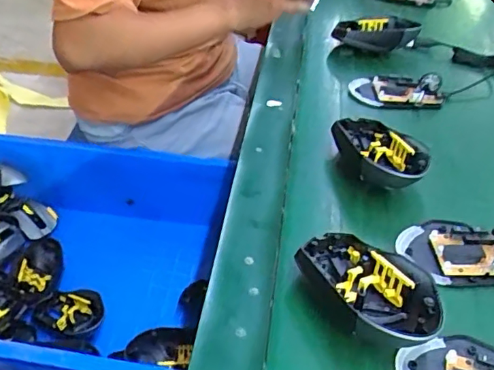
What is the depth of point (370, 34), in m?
0.70
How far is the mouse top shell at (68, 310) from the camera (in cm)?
76.4
